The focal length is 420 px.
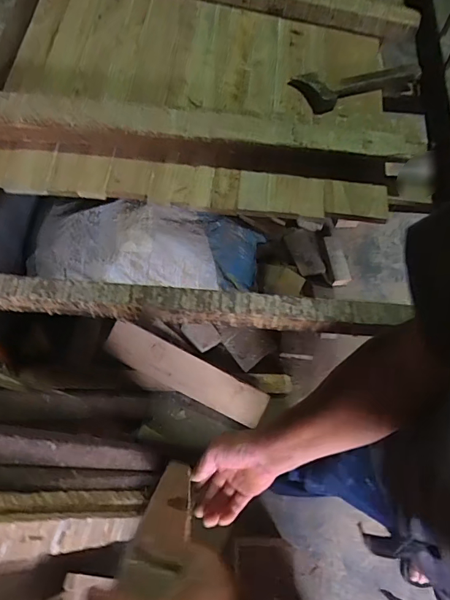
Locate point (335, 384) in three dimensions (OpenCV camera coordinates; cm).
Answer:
(12.6, 9.6, 48.2)

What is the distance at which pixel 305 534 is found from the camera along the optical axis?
1.28m

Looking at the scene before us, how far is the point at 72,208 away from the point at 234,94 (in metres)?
0.61

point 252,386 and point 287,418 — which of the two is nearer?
point 287,418

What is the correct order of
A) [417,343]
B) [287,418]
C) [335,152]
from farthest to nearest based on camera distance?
[335,152] → [287,418] → [417,343]

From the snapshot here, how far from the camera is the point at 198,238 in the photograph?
1.28 meters

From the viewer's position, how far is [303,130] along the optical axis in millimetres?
840

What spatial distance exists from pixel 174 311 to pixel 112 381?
772 millimetres

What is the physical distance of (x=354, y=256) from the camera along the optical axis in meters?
1.55

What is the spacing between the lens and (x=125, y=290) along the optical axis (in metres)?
0.85

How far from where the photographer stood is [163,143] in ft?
2.88

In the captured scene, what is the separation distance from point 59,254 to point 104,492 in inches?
26.61

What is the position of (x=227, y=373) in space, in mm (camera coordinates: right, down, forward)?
(7, 235, 1350)

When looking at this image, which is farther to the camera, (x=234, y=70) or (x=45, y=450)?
(x=234, y=70)

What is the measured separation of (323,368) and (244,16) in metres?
1.03

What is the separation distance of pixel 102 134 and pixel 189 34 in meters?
0.36

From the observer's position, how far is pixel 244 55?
1.01 meters

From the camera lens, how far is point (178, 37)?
39.83 inches

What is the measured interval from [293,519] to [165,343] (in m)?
0.67

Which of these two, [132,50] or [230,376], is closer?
[132,50]

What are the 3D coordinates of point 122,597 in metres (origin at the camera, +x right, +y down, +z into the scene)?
(-0.083, 0.243, 0.346)

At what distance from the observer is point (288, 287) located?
1499 millimetres

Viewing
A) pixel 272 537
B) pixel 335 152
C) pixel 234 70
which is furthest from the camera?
pixel 272 537
